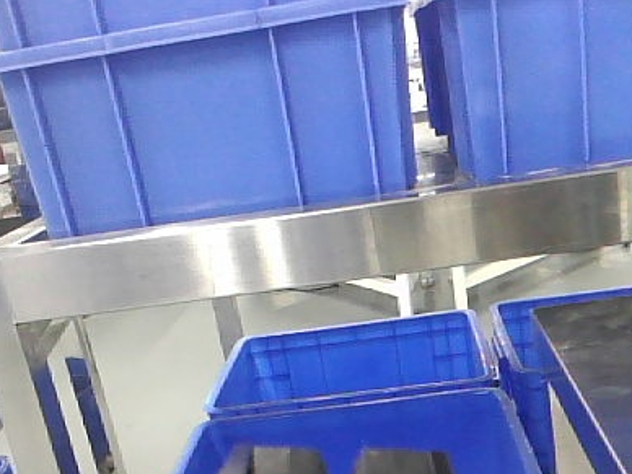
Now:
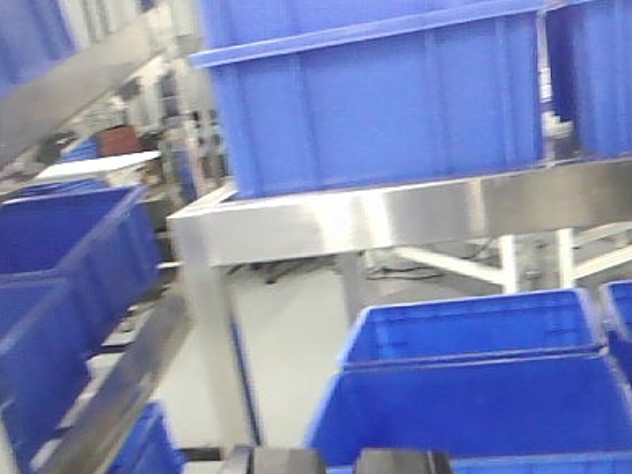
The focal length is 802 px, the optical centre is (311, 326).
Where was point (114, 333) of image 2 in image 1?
out of view
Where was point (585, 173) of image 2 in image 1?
[463, 202]
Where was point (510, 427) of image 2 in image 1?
hidden
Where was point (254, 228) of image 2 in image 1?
[65, 275]
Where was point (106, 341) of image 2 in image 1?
out of view
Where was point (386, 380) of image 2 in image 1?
[260, 427]
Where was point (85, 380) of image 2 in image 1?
out of view
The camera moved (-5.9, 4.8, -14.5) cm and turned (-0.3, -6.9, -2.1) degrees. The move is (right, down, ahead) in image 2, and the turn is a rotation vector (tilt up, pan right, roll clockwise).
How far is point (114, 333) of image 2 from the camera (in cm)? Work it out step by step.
Match in image 1: out of view, so can't triangulate
Depth by eye ≈ 138.2 cm
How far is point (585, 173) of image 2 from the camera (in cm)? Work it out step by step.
Match in image 1: (463, 202)
Lens distortion: small
Without the rotation = (463, 202) rotated by (0.3, 6.9, 2.1) degrees = (571, 201)
Parallax in y = 201 - 173 = 28 px
Pixels from centre = 201 - 326 = -125 px
Depth = (focal length · move down - pixels from centre · move ahead) / parallax = (802 · 4.8 - (-125) · (-14.5)) / 28 = (3849.6 - 1812.5) / 28 = 2037.1 / 28 = 72.8 cm
